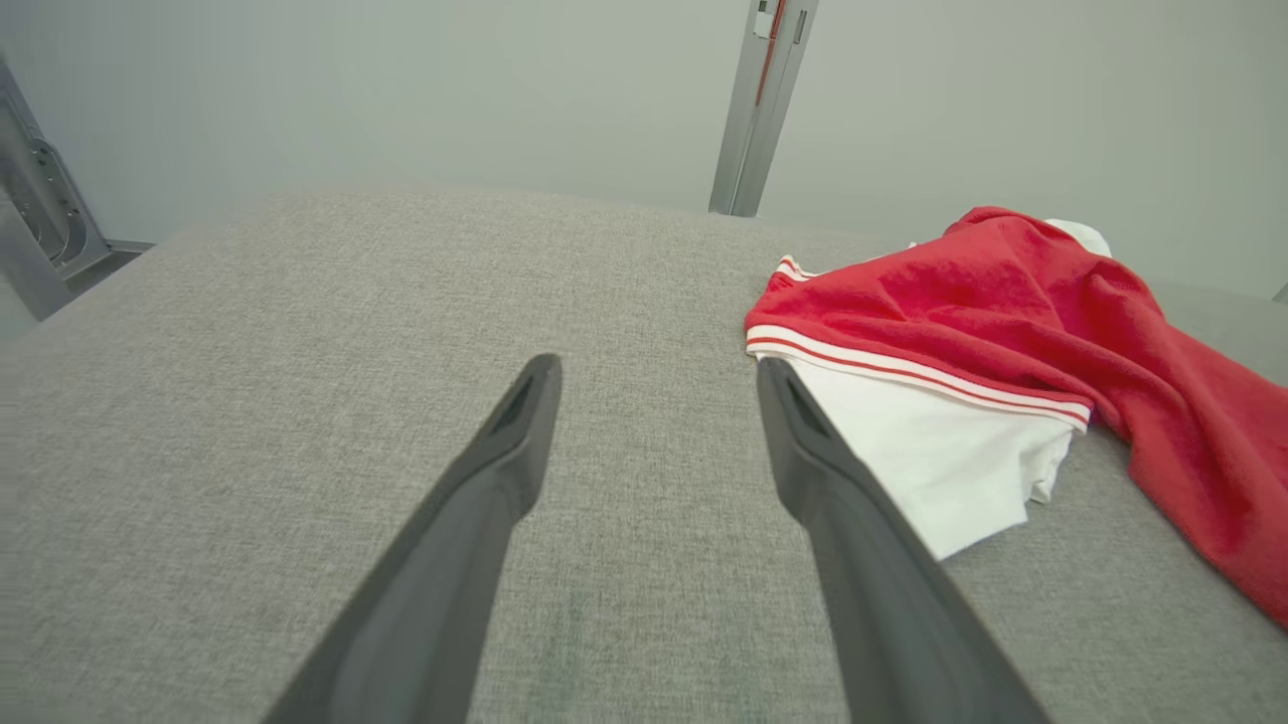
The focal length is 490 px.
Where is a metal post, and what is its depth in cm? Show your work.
Position in the image: (760, 102)
Edge pixels: (732, 98), (786, 111)
Apparent span = √((786 - 732)² + (111 - 98)²) = 56 px
Physical span ≈ 7.3 cm
Distance = focal length × physical span / apparent span = 490 × 7.3 / 56 = 63.9 cm
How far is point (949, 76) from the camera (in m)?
0.601
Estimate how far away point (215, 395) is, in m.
0.194
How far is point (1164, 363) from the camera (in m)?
0.224
